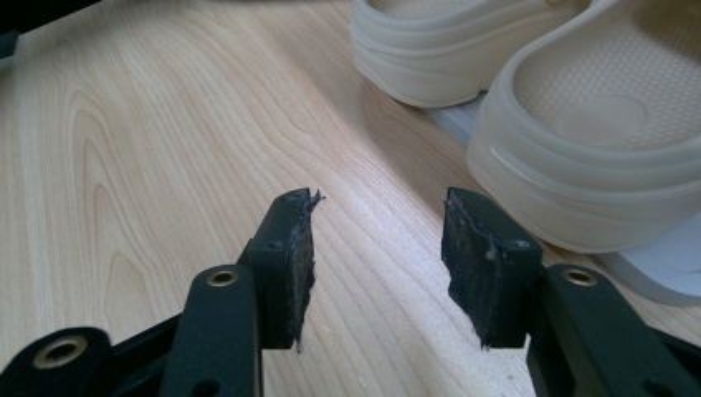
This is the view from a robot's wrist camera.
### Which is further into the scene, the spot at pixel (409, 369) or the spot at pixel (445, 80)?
I think the spot at pixel (445, 80).

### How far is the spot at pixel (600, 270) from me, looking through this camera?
About 15.7 cm from the camera.

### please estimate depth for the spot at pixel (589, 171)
The spot at pixel (589, 171) sits about 11.6 cm away.

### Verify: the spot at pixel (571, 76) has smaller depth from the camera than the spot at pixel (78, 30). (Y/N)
Y

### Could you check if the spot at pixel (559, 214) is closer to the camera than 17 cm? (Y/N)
Y

